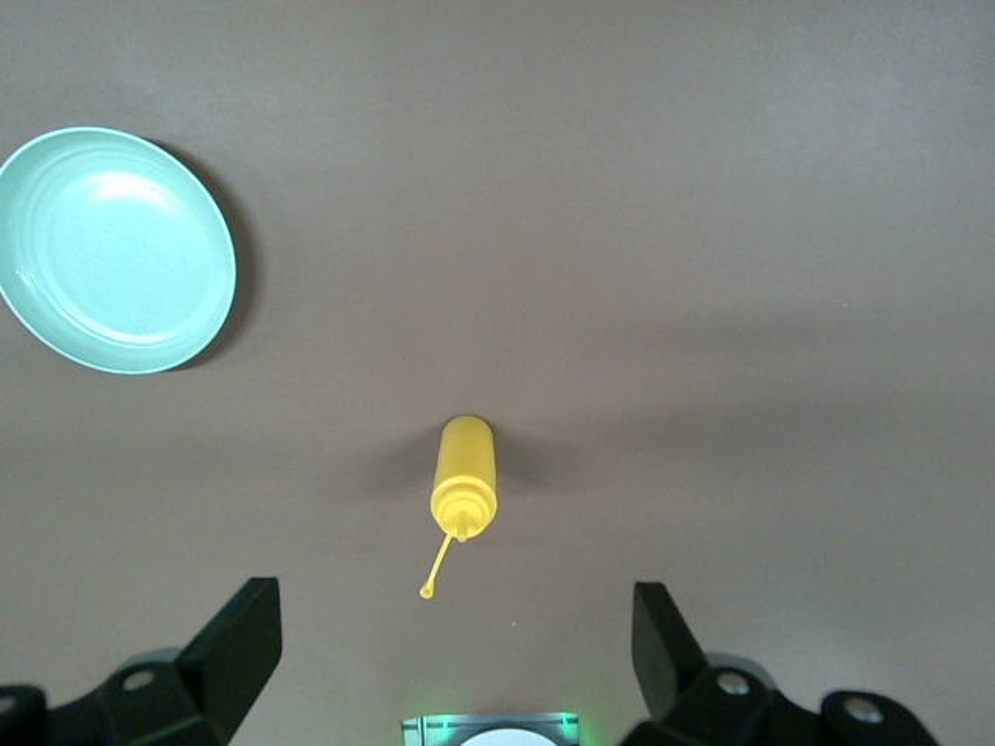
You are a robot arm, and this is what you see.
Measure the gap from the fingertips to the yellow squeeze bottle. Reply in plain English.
Distance from the fingertips to the yellow squeeze bottle: 252 millimetres.
